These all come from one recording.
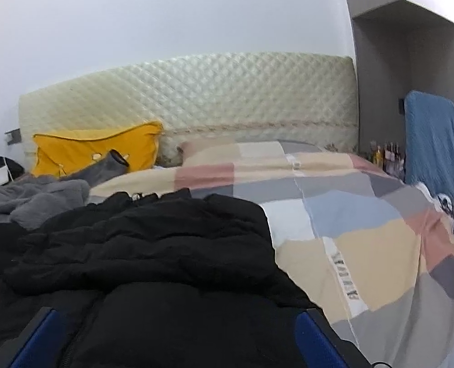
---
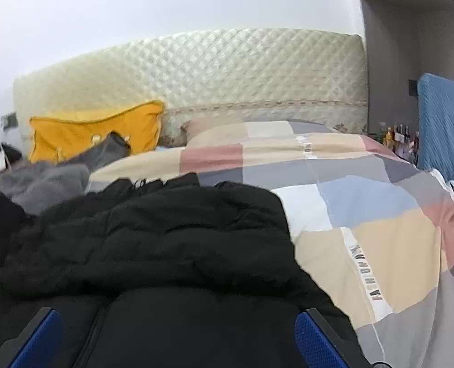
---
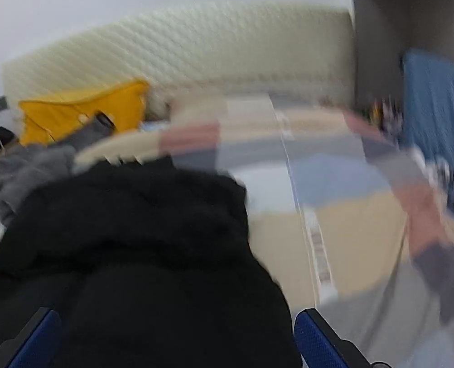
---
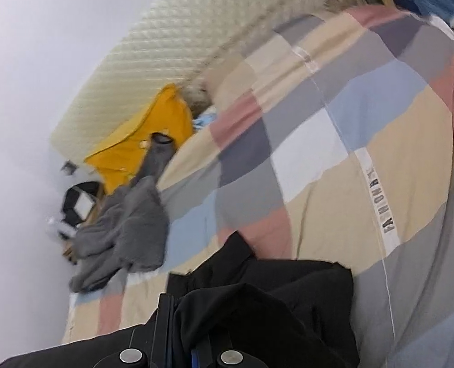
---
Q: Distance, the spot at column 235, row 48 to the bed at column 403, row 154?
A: 87.3 cm.
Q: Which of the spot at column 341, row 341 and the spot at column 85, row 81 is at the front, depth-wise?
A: The spot at column 341, row 341.
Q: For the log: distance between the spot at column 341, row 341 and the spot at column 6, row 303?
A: 164.5 cm.
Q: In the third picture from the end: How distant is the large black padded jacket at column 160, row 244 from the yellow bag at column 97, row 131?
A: 88.9 cm.
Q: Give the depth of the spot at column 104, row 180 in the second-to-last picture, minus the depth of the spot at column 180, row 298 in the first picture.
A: 13.7 cm.
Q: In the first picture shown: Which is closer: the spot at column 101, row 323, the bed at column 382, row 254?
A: The spot at column 101, row 323.
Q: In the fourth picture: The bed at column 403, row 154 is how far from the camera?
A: 44.1 cm.
